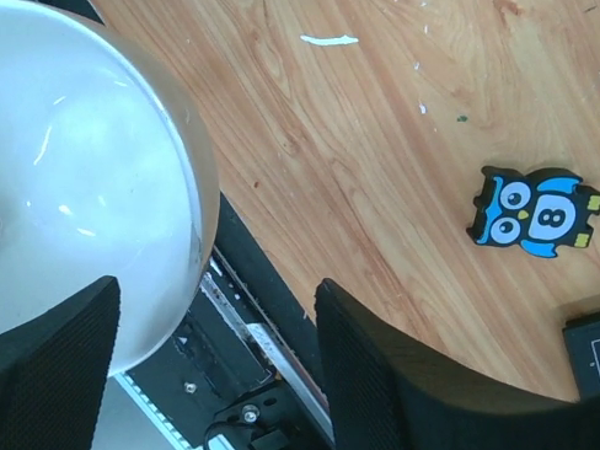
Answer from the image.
Prompt: Tell me the distance from the viewpoint to the owl block located at [531, 212]. (Unit: mm) Number only.
Response: 342

Prompt: What depth does the camera see the spot at [568, 287] at in mm? Number only.
Response: 381

Prompt: distance from camera to the spot at [513, 305] in mm? Number only.
Response: 387

Prompt: Please compute the straight-line distance between the spot at [568, 287] and the owl block located at [531, 212]. (Unit: mm) Number only.
Response: 75

